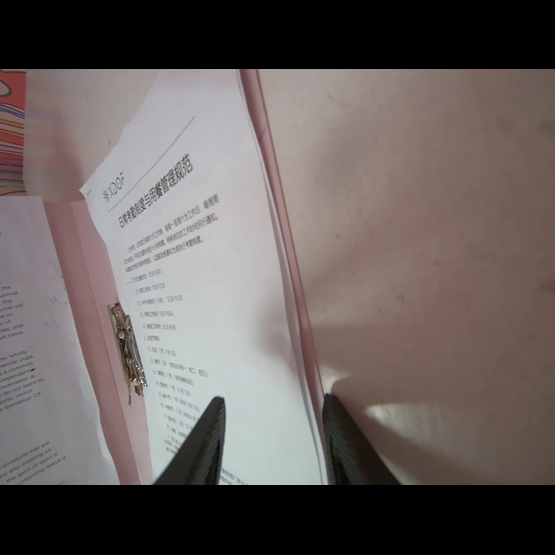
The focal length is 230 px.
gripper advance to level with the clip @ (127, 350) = 111 millimeters
